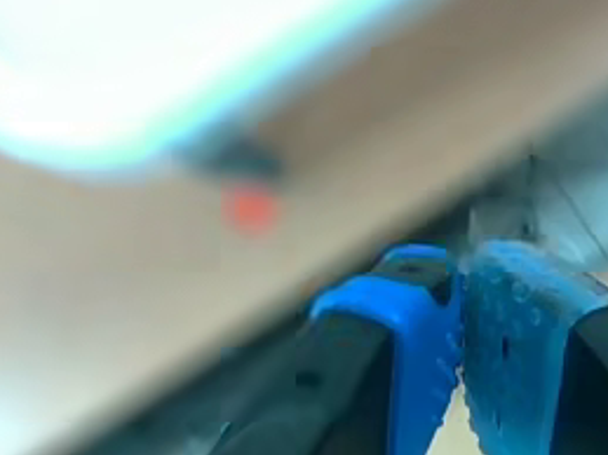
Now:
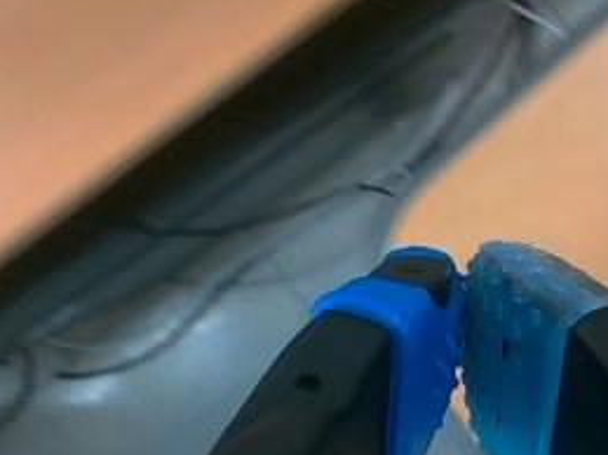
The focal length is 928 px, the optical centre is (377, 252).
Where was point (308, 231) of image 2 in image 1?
hidden
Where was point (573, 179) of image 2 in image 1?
hidden
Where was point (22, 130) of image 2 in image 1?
[40, 376]
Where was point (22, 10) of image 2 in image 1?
[47, 275]
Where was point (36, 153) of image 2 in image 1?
[50, 397]
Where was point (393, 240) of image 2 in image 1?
out of view
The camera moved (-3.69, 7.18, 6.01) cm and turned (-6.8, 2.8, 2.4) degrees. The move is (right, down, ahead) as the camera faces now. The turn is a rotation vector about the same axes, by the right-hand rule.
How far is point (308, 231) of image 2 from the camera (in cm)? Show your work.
In image 1: hidden, so can't triangulate
Depth by eye ≈ 113.7 cm
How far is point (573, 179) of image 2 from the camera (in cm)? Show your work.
In image 1: hidden, so can't triangulate
Depth by eye ≈ 38.4 cm
